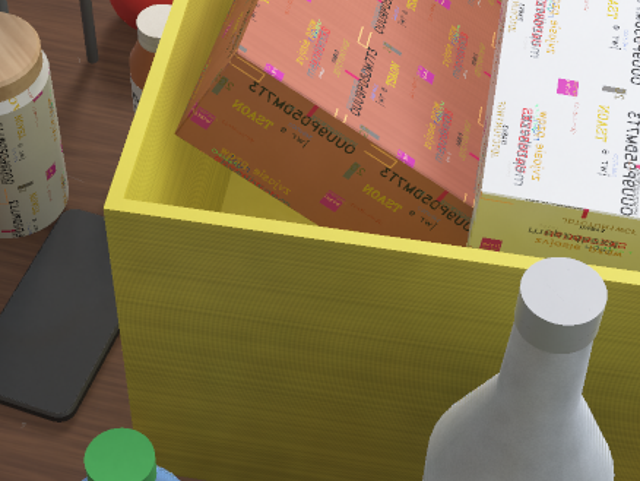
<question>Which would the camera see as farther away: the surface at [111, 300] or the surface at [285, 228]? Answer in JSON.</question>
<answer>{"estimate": "surface at [111, 300]"}</answer>
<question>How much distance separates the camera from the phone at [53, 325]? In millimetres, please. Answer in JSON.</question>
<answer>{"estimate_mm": 866}</answer>
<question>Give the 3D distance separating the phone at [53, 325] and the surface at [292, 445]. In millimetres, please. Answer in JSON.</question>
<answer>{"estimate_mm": 182}</answer>
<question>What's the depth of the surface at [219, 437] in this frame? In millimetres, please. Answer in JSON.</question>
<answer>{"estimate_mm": 775}</answer>
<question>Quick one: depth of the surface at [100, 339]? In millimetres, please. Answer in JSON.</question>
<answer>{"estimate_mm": 860}</answer>
